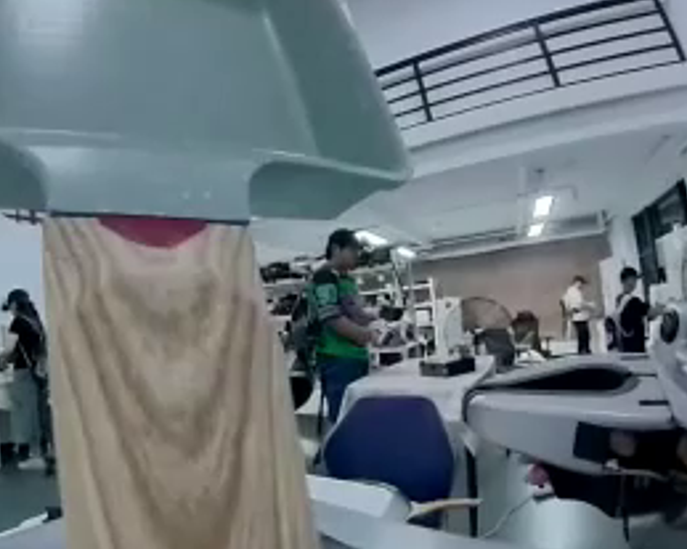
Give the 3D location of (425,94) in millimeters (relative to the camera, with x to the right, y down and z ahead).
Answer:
(951, -1919, 4312)

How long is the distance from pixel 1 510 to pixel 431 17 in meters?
6.041

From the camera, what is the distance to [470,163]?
12.614ft

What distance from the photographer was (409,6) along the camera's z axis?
14.347ft

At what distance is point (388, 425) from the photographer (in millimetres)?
1395

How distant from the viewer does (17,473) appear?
2290 mm

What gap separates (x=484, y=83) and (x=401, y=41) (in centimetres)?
108.7

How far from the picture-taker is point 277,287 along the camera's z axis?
4.694 m

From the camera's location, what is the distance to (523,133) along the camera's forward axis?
364.6 centimetres

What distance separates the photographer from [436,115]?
435.4 cm

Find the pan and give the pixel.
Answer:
[94,43]

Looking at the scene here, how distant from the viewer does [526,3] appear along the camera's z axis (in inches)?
151.34

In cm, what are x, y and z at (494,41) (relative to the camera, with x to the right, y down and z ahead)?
(165.7, -234.2, 395.5)
